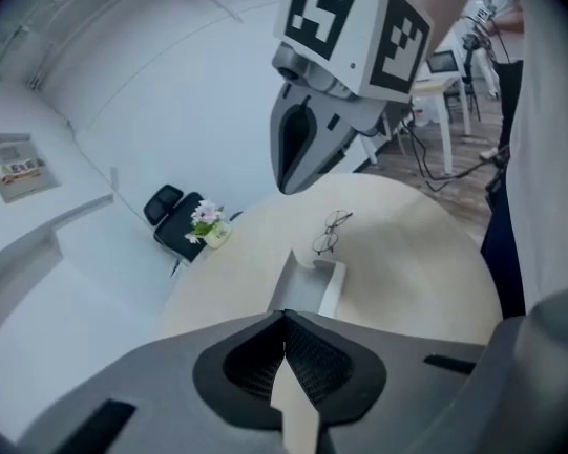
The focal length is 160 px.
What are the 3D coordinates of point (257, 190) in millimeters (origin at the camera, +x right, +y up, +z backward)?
(-238, 337, -1417)

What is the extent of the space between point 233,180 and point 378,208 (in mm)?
1236

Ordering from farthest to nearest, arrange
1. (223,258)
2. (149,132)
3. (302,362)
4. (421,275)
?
(149,132) > (223,258) > (421,275) > (302,362)

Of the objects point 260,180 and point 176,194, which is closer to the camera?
point 176,194

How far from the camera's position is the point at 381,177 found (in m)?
0.362

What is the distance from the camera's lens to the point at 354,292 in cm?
21.8

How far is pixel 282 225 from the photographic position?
47.4cm

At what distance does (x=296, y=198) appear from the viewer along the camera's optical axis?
1.794ft

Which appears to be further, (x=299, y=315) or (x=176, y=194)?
(x=176, y=194)

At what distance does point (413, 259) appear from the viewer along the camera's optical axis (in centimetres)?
19.7

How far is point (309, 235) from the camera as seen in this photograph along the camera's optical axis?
37.4 cm

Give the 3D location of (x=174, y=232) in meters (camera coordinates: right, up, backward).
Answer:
(-0.883, -0.038, -1.126)

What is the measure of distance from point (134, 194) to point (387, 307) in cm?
165.3

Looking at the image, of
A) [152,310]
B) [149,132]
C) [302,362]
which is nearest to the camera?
[302,362]

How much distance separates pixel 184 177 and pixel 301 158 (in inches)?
52.96

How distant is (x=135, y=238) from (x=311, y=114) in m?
1.436

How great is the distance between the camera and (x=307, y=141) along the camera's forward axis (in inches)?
5.17

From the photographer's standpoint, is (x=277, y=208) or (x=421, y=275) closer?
(x=421, y=275)

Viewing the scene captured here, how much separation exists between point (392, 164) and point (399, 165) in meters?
0.103

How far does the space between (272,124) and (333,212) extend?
27.3 centimetres

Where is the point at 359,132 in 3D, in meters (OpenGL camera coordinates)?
(0.055, 0.068, -0.100)

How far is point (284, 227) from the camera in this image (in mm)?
464

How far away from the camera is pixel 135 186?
992mm
